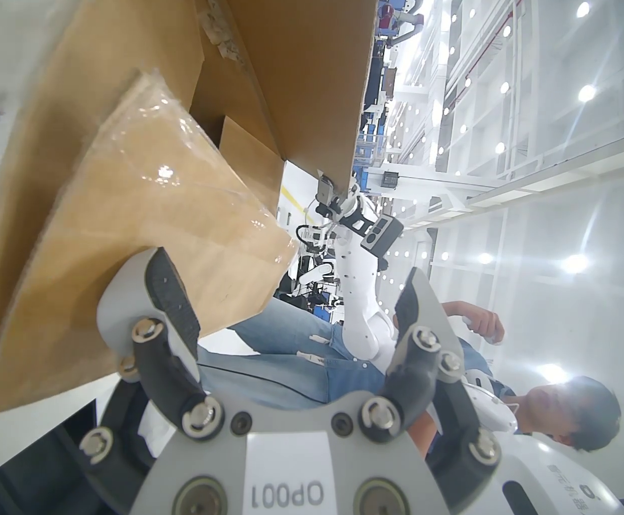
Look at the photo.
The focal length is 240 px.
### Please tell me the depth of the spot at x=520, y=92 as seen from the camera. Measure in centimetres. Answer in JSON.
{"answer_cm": 522.9}

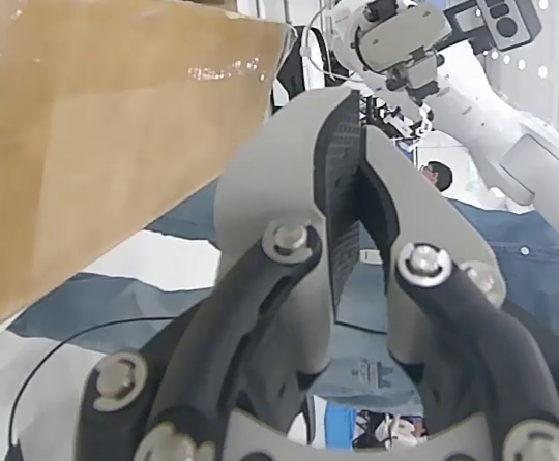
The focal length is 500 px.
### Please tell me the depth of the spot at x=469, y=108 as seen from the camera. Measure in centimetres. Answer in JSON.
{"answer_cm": 55.8}

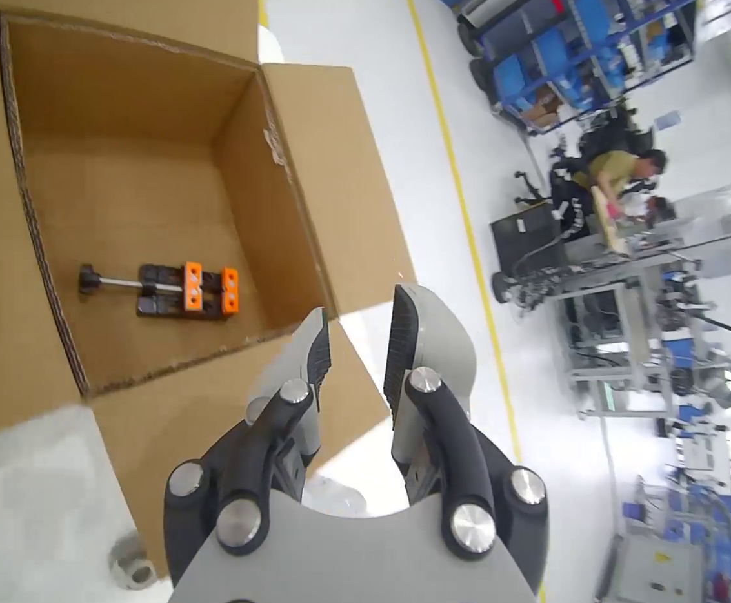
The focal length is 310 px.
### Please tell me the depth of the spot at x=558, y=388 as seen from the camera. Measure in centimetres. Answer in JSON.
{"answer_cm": 299.6}

